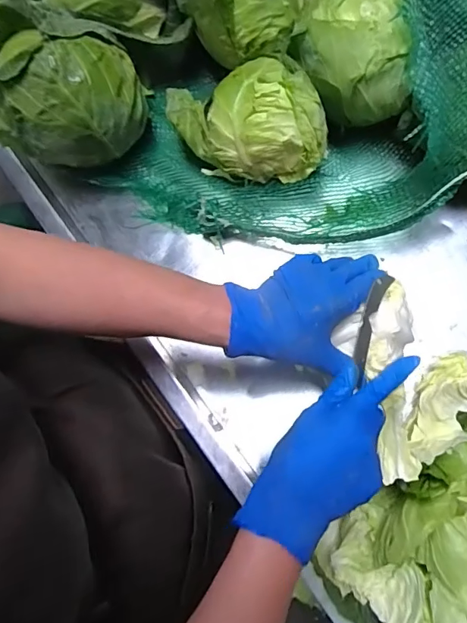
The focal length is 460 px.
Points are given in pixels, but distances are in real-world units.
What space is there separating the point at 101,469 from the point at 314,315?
203mm

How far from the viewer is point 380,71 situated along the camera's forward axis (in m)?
0.46

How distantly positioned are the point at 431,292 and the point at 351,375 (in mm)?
220

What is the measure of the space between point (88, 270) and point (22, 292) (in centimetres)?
4.5

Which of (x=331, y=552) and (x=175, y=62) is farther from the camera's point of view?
(x=331, y=552)

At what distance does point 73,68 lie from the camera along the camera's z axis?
0.50m

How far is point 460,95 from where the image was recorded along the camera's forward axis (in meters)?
0.43

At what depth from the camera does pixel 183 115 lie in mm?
546

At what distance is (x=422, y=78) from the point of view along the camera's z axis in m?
0.41

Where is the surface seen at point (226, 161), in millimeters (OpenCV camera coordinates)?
(-3, -174, 533)

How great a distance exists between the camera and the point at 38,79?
504mm

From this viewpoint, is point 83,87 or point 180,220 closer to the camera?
point 83,87

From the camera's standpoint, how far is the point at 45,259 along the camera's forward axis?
1.213ft

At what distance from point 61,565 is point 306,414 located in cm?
19.4

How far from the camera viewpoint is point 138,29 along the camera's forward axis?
0.59 meters

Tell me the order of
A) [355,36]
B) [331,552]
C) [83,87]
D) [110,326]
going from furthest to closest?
[331,552] > [83,87] > [355,36] > [110,326]

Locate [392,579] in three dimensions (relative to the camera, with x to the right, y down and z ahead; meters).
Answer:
(0.242, 0.396, 0.674)

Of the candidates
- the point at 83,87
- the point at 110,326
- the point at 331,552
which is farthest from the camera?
the point at 331,552

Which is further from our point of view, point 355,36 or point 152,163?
point 152,163

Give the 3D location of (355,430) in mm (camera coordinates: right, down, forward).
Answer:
(102, 94, 364)

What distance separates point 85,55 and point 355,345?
0.41m

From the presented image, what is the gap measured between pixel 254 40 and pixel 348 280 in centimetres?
32.8

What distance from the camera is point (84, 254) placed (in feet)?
1.25
